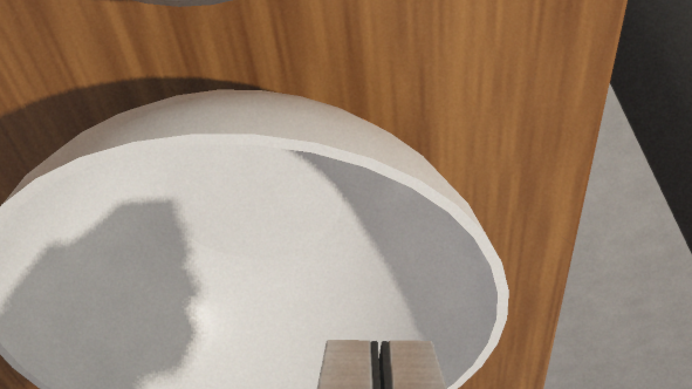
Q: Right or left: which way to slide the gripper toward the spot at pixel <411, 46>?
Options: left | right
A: right
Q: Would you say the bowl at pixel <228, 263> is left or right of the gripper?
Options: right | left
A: left
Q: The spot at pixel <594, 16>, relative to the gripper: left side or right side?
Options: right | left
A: right
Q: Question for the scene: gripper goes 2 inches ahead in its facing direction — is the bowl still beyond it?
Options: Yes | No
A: Yes
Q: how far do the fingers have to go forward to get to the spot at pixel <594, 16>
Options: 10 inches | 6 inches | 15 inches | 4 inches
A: 4 inches
